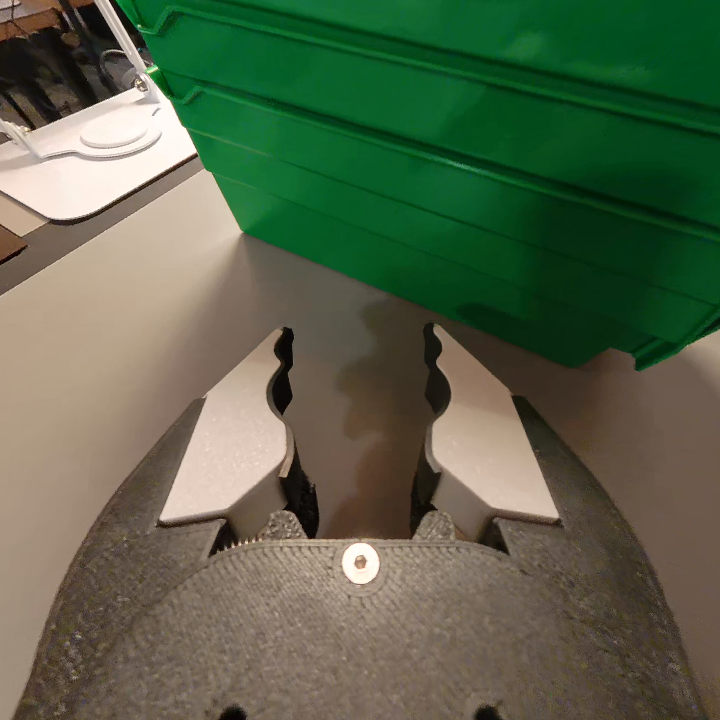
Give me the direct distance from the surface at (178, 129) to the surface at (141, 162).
6.6cm
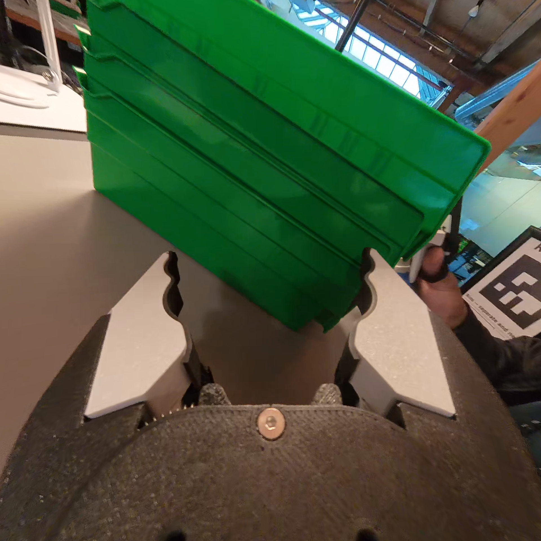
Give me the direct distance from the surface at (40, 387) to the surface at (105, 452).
10.9cm
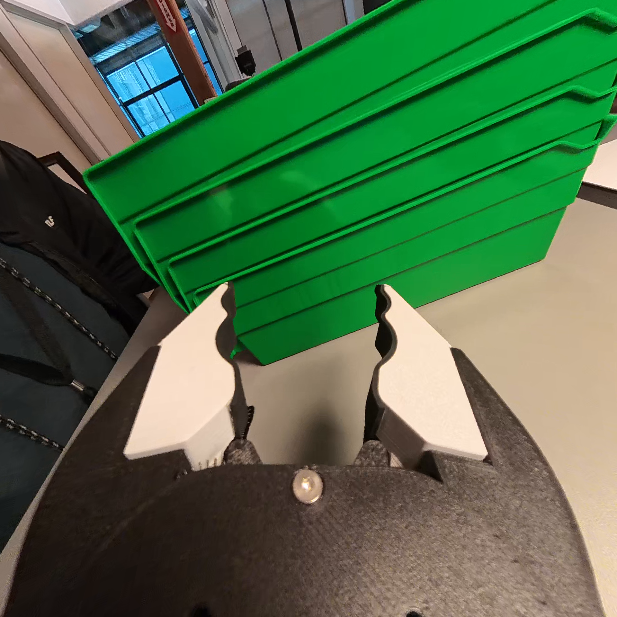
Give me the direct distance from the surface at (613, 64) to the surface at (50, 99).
363.0cm
